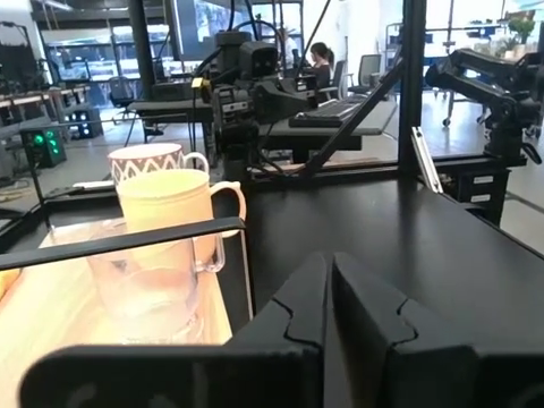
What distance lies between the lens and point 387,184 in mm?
737

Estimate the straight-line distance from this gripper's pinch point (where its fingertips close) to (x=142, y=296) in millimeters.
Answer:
201

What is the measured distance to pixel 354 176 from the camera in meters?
0.784

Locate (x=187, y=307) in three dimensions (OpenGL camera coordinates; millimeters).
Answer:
(-66, -82, -294)

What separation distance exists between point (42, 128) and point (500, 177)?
481.1cm

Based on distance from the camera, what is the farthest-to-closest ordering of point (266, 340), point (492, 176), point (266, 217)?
point (492, 176), point (266, 217), point (266, 340)

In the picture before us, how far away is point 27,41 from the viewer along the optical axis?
14.719 ft

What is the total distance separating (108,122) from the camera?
494.7cm

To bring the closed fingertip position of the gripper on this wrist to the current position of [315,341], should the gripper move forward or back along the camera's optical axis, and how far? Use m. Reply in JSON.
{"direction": "back", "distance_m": 0.050}

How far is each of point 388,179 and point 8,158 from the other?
4520mm

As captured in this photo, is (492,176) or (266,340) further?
(492,176)

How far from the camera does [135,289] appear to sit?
266 millimetres

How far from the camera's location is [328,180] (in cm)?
77.9

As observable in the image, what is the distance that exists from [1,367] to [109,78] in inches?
203.11

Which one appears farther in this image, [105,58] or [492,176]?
[105,58]

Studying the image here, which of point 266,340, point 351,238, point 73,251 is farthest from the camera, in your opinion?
point 351,238

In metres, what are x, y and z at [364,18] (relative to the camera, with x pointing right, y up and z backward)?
(1.084, 2.166, -4.228)

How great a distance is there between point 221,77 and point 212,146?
150 mm

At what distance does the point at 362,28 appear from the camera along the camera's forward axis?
4260 millimetres

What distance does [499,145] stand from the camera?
81.1 cm

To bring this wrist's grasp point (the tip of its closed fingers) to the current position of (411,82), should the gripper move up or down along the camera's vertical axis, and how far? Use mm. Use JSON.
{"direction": "up", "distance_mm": 266}

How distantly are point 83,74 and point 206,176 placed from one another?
516.5 centimetres

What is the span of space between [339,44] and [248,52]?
416.3 cm

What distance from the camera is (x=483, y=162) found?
802 mm

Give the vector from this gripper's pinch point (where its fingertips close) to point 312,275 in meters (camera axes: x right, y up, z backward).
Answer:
(-0.008, 0.003, 0.022)

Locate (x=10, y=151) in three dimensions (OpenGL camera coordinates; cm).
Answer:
(-281.6, 56.9, -412.5)

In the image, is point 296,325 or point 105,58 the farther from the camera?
point 105,58
